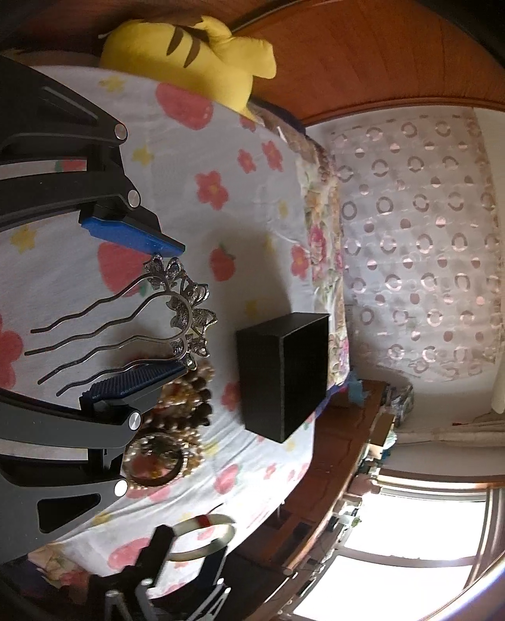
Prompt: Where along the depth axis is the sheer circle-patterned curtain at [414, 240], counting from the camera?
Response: 1431 mm

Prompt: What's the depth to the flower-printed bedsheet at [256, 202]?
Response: 268 mm

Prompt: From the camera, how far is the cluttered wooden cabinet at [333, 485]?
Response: 1057 mm

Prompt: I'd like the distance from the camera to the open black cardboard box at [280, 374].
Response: 214 mm

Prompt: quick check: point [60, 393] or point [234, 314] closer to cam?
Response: point [60, 393]

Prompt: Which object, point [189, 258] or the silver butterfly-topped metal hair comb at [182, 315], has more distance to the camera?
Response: point [189, 258]

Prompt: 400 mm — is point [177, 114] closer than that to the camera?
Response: yes

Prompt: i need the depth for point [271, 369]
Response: 219 mm

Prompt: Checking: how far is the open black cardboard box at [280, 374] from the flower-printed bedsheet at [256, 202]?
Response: 199 mm

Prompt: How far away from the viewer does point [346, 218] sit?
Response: 1745 mm

